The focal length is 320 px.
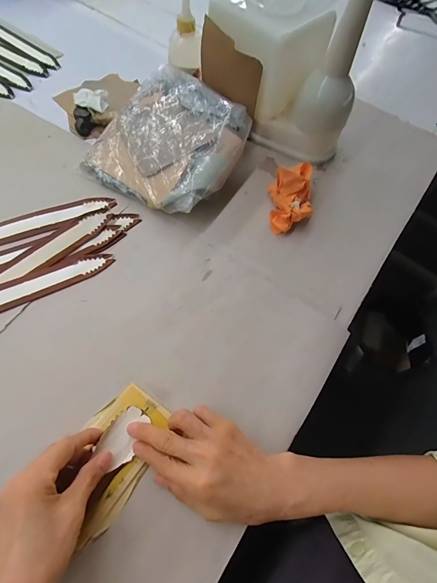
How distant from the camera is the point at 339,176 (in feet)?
1.832

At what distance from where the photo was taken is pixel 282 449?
33.0 cm

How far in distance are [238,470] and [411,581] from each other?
149mm

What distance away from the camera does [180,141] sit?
1.533 ft

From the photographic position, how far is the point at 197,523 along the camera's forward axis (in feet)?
0.992

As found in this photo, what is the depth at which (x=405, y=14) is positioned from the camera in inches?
35.01

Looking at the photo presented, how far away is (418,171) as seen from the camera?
595mm

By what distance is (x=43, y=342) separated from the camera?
14.83 inches

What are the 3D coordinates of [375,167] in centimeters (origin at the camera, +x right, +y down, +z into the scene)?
(31.6, -24.9, 63.6)

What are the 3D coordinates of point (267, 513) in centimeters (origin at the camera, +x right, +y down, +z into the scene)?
(4.3, 19.4, 27.7)

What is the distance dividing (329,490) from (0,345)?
1.267ft

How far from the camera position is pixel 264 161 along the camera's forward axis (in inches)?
21.19

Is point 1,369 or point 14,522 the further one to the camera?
point 1,369

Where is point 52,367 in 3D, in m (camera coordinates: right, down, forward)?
(-0.192, 0.088, 0.368)

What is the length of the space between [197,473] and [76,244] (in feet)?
1.065

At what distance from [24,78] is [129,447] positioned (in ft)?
2.224

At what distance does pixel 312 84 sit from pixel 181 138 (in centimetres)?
21.6

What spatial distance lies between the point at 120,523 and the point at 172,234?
1.121 ft

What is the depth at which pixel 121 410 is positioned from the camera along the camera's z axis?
33.8 centimetres

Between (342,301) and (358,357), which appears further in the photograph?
(358,357)

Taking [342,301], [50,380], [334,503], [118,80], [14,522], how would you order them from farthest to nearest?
[118,80]
[342,301]
[50,380]
[334,503]
[14,522]

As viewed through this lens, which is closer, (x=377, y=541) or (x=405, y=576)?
(x=405, y=576)

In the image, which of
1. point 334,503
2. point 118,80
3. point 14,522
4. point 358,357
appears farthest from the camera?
point 358,357
